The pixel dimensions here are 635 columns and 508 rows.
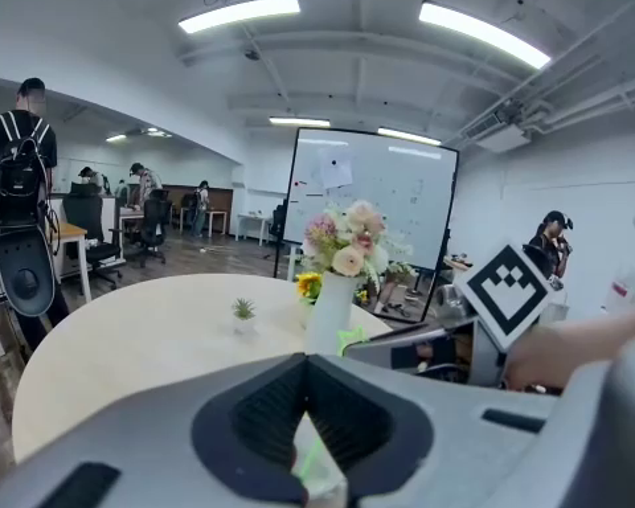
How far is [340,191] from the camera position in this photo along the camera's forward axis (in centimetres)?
135.7

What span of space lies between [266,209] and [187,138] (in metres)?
2.319

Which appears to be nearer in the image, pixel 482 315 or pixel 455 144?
pixel 482 315

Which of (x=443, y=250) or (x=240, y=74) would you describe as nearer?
(x=443, y=250)

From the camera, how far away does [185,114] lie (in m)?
2.526

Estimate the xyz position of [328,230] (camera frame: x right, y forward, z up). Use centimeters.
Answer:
(1.7, 30.0, 3.5)

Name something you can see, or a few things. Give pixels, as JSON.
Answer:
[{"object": "green star", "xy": [349, 341]}]

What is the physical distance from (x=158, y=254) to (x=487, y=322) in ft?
11.341

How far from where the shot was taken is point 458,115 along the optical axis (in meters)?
2.811

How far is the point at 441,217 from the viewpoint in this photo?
1244 mm

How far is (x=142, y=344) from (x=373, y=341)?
1.615 feet

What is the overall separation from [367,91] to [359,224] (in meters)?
3.903

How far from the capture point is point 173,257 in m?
2.701

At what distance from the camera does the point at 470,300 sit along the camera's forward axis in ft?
0.435

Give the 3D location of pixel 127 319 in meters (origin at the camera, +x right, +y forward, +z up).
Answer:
(-0.502, 0.388, -0.175)

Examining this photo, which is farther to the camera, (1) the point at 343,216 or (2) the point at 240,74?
(2) the point at 240,74

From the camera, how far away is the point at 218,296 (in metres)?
0.637

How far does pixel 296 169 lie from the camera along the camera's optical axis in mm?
1397
